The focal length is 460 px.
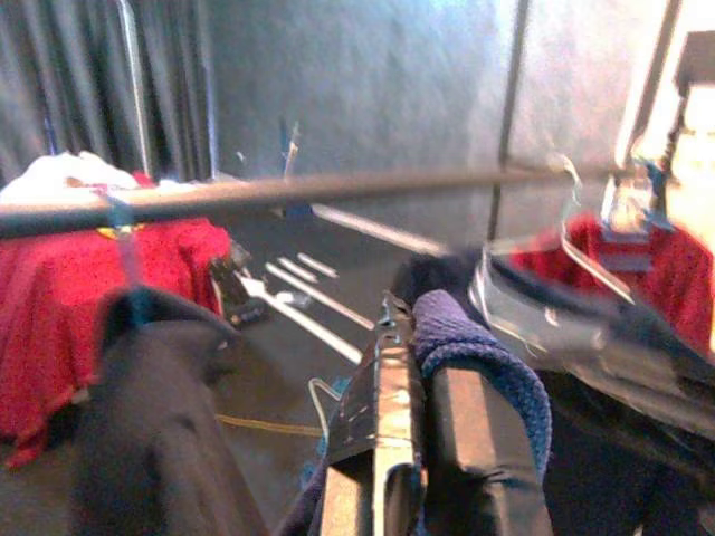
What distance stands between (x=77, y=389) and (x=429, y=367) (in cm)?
112.1

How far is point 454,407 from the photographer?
62mm

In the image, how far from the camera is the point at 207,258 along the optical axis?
1098 mm

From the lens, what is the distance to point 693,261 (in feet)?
1.51

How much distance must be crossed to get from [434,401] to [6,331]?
119.2 cm

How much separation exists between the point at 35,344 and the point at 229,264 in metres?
0.44

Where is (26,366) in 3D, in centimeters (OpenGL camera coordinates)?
(-70.8, -20.8, -95.3)

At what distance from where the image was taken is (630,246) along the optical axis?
0.49 metres

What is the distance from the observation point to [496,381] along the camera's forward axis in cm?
7.1

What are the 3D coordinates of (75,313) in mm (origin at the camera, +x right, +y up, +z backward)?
(-606, -94, -958)

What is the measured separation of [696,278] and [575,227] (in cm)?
12.7

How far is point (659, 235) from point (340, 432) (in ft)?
1.75

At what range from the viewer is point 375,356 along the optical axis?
0.241 ft

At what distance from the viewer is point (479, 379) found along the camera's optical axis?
0.217 ft

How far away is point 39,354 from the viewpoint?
94.1cm

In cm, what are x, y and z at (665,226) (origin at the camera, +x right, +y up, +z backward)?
(32.7, 4.6, -47.3)

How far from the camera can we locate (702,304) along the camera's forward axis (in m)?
0.45
